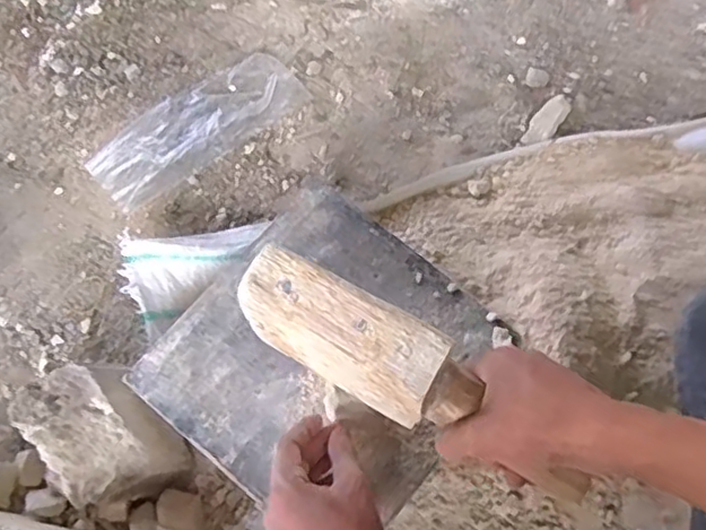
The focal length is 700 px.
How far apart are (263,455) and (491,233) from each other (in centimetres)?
29.4

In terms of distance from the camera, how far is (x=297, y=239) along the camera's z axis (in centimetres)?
61.7

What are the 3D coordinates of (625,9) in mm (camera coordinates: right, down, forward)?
(316, -296, 813)

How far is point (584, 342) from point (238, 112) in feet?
1.430

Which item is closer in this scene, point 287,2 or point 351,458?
point 351,458

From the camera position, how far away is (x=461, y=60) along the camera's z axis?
79.2 cm

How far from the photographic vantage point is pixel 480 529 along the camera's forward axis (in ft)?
1.924

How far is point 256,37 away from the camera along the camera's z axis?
81.0 centimetres

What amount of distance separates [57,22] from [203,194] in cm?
28.8

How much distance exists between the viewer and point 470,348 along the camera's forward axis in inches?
23.36

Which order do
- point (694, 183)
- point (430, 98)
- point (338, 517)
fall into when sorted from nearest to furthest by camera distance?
point (338, 517) → point (694, 183) → point (430, 98)

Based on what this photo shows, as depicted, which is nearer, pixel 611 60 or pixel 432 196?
pixel 432 196

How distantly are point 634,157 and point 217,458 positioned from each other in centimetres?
50.8

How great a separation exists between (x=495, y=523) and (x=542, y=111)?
1.375 feet

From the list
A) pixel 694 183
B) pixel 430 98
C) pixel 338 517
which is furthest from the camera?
pixel 430 98

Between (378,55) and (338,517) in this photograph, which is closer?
(338,517)

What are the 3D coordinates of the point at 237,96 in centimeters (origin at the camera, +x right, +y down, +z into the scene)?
(-12.7, -18.6, 77.3)

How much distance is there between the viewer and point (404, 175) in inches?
29.30

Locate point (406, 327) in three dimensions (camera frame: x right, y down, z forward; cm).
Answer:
(3.4, 3.9, 44.0)

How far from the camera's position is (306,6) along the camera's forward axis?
823 millimetres

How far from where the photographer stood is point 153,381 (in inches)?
22.84

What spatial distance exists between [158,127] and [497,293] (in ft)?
1.303

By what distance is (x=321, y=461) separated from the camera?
0.529 metres
